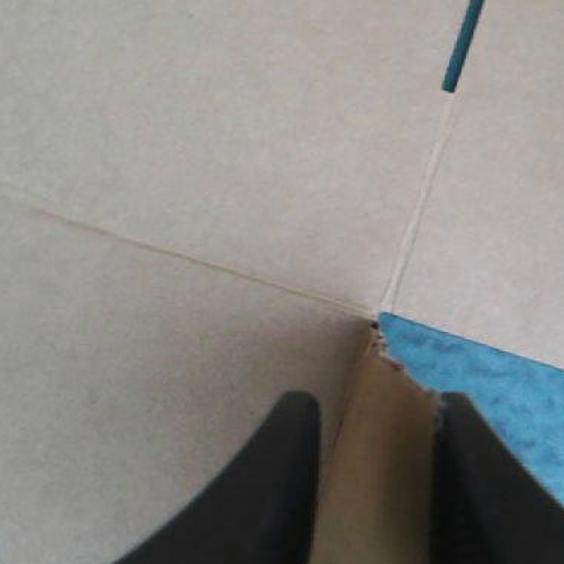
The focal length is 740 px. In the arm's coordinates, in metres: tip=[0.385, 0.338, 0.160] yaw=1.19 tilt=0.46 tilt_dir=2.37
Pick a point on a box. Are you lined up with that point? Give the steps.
Box: at (159, 104)
Going straight down, the gripper lands at: (323, 394)
Error right in the picture ≈ -0.041 m
Error up in the picture ≈ 0.071 m
Picture right, in the arm's axes = (cos(yaw), sin(yaw)) = (cos(1.19), sin(1.19)) = (0.372, 0.928)
Picture up, in the arm's axes = (-sin(yaw), cos(yaw)) = (-0.928, 0.372)
Move = error right × picture right + error up × picture up = -0.041 × (0.372, 0.928) + 0.071 × (-0.928, 0.372) = (-0.081, -0.012) m
Goal = tip + move = (0.385, 0.338) + (-0.081, -0.012) = (0.304, 0.326) m
Length of the move = √((-0.081)² + (-0.012)²) = 0.082 m
Lined up (within 0.02 m)? 0.082 ≥ 0.02, so no
